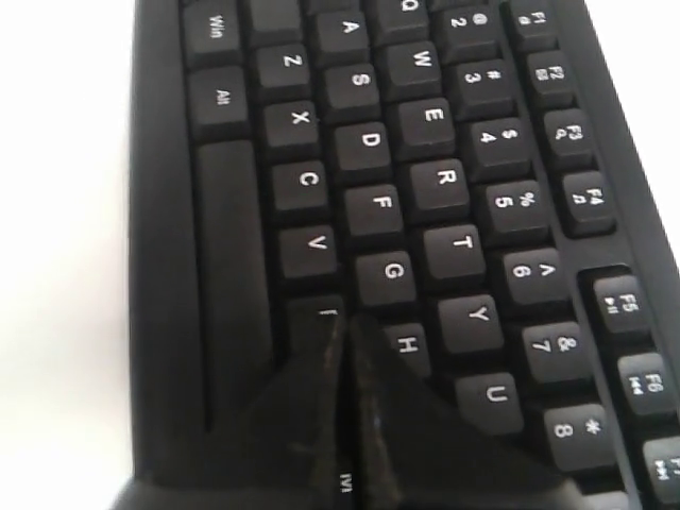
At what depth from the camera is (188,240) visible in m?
0.144

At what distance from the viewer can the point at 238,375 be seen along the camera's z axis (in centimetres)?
13.1

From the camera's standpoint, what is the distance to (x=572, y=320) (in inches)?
5.25

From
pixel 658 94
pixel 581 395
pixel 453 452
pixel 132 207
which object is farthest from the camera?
pixel 658 94

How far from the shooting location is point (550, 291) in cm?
13.4

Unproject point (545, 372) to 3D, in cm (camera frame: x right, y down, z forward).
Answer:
(5.0, 3.4, 12.7)

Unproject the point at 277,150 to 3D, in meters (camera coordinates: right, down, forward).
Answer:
(-0.017, -0.023, 0.148)

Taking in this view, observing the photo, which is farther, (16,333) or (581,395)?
(16,333)

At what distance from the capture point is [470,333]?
131 millimetres

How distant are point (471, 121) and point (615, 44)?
0.067 m

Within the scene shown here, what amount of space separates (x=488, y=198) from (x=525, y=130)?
2.5 cm

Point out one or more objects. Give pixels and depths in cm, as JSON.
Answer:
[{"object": "keyboard", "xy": [426, 116], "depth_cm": 15.0}]

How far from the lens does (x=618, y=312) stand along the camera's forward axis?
0.432 feet

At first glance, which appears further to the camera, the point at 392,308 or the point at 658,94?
the point at 658,94

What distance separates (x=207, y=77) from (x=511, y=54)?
91mm

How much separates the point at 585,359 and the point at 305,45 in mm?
117

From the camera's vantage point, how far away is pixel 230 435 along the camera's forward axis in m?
0.067

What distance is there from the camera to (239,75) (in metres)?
0.155
